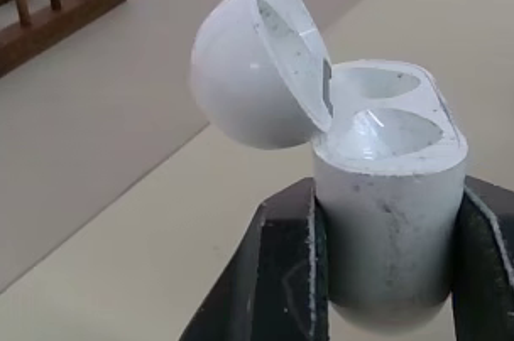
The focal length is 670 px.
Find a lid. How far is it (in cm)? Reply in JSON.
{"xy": [261, 66], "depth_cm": 7.3}
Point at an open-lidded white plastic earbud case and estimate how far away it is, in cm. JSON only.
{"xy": [389, 146], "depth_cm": 9.0}
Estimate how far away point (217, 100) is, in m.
0.076
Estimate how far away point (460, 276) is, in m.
0.087
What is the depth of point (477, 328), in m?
0.077
